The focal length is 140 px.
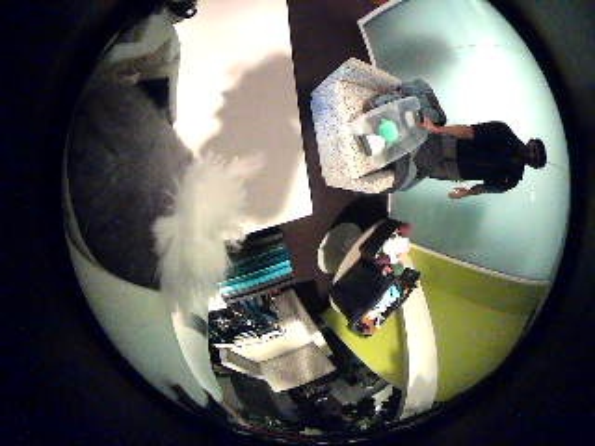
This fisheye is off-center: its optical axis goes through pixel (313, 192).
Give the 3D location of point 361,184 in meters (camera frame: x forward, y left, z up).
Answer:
(0.810, -0.272, 0.024)

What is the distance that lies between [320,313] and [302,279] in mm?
774

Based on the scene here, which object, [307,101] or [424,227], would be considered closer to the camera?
[307,101]

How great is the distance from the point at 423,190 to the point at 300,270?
5.735 feet

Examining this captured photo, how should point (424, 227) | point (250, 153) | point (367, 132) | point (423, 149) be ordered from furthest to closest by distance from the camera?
point (424, 227) → point (423, 149) → point (367, 132) → point (250, 153)

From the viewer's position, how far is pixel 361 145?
755mm

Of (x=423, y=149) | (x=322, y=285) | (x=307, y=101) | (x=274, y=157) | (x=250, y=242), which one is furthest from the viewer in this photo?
(x=322, y=285)

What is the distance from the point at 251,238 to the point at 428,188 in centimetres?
195.6

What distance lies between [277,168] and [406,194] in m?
1.96

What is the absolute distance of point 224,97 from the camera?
0.23 meters

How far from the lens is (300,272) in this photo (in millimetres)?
1240

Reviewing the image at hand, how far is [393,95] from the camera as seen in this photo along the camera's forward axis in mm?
808

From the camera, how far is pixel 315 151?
1.19 meters

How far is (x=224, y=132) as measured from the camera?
0.790 feet

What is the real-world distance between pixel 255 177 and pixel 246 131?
102 mm

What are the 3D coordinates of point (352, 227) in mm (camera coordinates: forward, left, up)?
(1489, -403, -429)

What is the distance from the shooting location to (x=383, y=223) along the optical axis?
98.3 cm

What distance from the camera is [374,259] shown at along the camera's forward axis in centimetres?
76.9

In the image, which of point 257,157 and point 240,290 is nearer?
point 257,157

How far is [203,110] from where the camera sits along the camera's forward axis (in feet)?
0.69

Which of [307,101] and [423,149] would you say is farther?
[307,101]

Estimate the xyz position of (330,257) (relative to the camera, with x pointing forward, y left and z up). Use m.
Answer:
(1.379, -0.148, -0.723)

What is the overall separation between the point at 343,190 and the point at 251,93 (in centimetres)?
123.4
